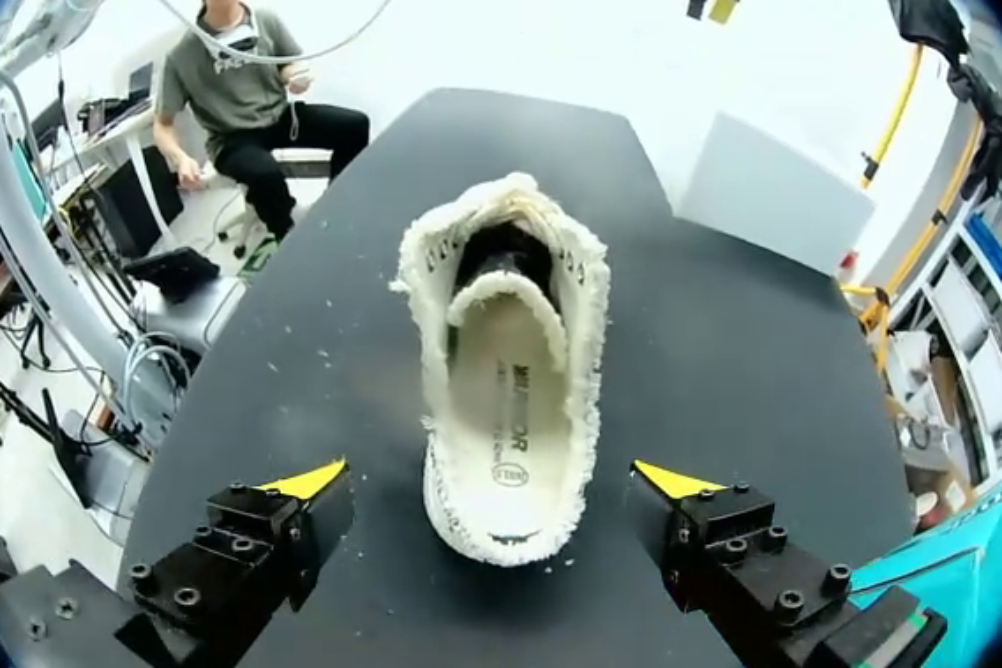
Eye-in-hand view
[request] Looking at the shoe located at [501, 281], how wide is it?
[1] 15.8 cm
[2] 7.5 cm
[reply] [2] 7.5 cm
